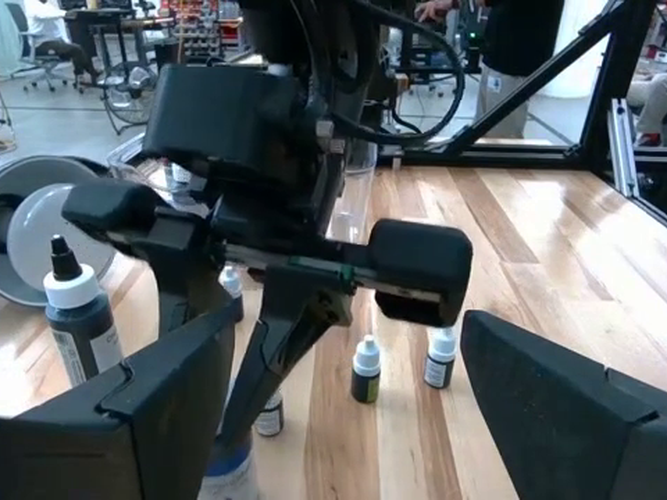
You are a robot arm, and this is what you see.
which nearer the spot at 628,120 or the spot at 544,460	spot at 544,460
depth to the spot at 303,109 (millimeters)	170
how much farther the spot at 621,82 is than the spot at 364,393 (millimeters)	377
the spot at 616,192 range from camera (millimeters)	659
distance the spot at 364,393 to the spot at 303,109 (millimeters)	194
the spot at 626,67 camera distance (millimeters)	659
